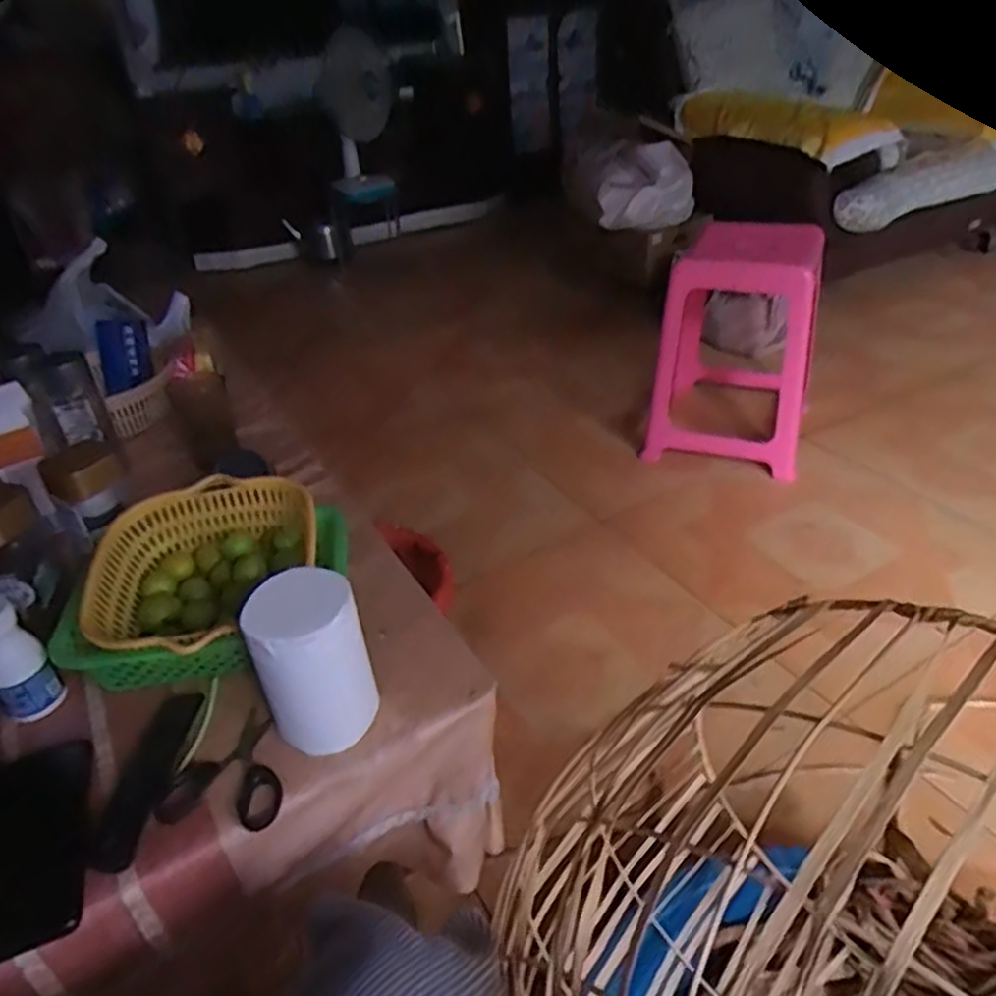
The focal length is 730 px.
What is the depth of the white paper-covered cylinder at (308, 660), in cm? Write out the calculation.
Endpoints: (280, 571), (346, 750)
True size ~ 15.0 cm
Apparent size = sqrt((346 - 280)**2 + (750 - 571)**2) = 191 px
Depth = focal length * true size / apparent size = 730 * 15.0 / 191 = 57.3 cm
